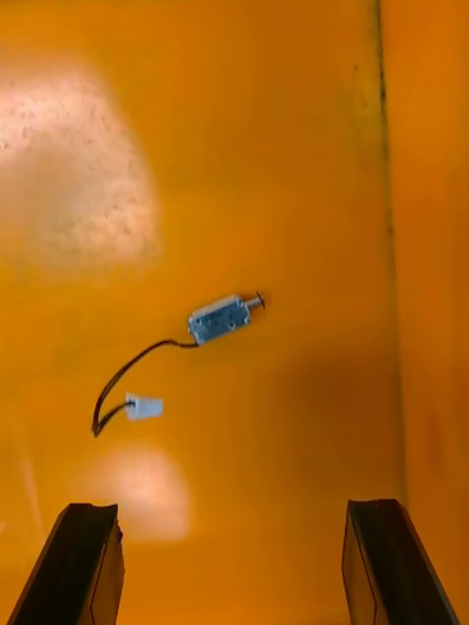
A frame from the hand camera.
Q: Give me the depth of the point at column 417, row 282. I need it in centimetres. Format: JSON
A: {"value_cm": 17.6}
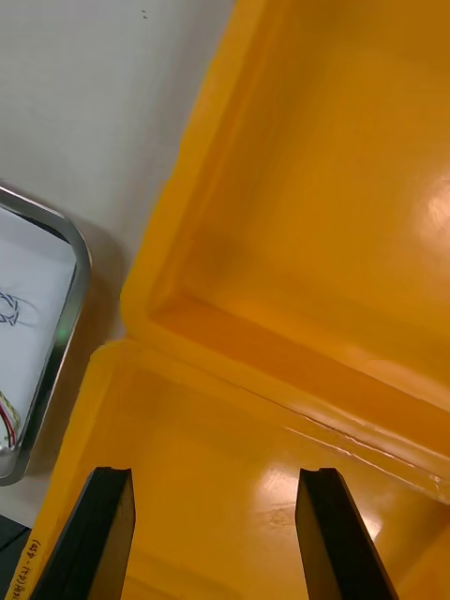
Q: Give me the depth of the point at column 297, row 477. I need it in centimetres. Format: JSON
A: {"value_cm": 32.1}
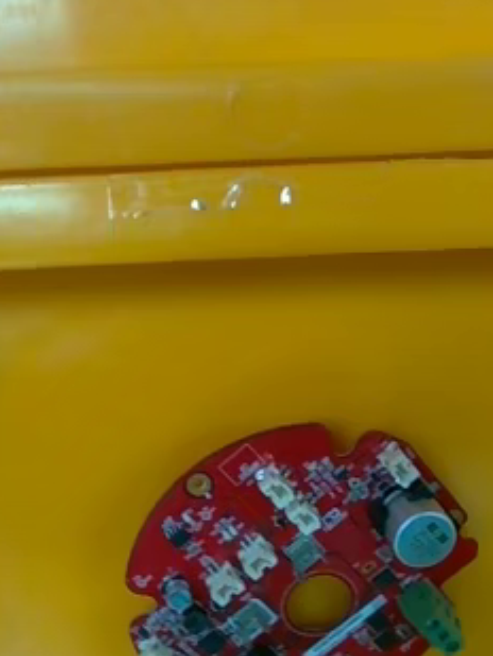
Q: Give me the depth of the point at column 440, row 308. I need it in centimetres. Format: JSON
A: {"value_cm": 21.4}
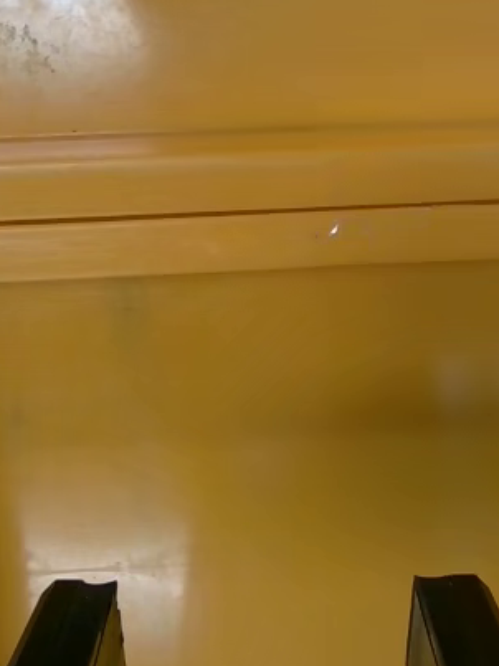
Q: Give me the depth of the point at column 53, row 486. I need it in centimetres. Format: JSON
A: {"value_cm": 26.5}
